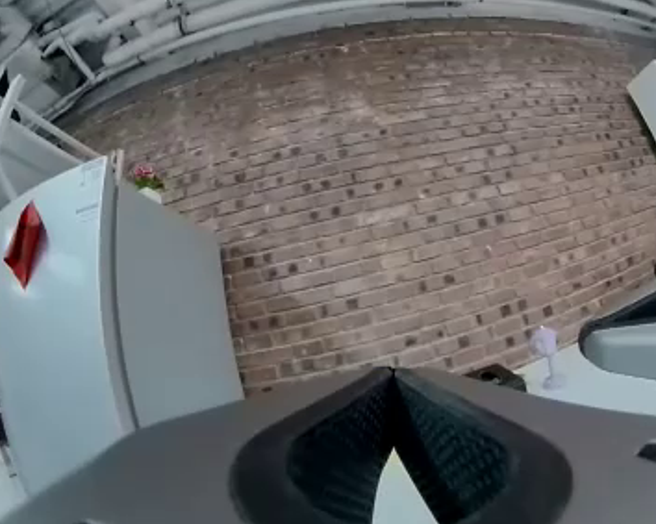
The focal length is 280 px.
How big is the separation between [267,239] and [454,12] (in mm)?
1619

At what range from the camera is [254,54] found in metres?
1.267

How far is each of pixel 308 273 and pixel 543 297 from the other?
926 mm

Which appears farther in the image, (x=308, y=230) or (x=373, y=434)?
(x=308, y=230)

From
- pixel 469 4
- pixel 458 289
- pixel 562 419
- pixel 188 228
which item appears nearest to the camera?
pixel 562 419

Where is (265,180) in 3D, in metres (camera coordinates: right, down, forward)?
(-0.259, -0.325, 1.134)

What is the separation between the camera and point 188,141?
1.233m

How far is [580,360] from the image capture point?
69.9 centimetres

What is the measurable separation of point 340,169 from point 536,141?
92.3 cm

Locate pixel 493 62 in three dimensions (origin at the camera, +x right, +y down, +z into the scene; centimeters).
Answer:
(81.8, -105.3, 107.7)

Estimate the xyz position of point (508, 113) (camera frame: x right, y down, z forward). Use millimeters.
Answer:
(820, -698, 1023)

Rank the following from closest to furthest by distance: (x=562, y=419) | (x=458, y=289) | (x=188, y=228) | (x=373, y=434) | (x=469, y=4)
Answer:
(x=562, y=419) < (x=373, y=434) < (x=188, y=228) < (x=458, y=289) < (x=469, y=4)

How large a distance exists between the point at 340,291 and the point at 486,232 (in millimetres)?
610

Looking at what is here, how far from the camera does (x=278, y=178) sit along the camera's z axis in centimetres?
112.6

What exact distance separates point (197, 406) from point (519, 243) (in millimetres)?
1208

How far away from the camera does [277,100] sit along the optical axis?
119.1 cm

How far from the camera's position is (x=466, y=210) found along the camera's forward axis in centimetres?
99.4

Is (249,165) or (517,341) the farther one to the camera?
(249,165)

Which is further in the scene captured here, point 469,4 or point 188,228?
point 469,4

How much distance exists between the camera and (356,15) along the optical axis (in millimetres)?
1178

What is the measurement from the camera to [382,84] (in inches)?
44.48

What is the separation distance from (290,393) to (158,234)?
759 millimetres

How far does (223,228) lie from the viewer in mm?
1134
